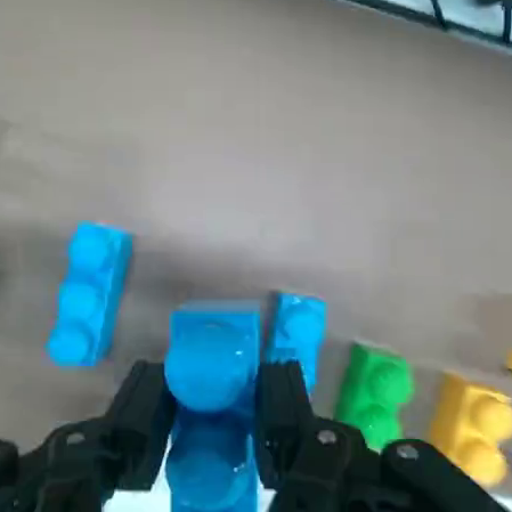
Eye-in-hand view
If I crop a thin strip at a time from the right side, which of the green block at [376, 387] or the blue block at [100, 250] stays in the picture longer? The blue block.
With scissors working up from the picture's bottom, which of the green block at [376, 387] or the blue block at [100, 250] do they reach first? The green block.
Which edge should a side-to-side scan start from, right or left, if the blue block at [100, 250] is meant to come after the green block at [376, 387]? Right.
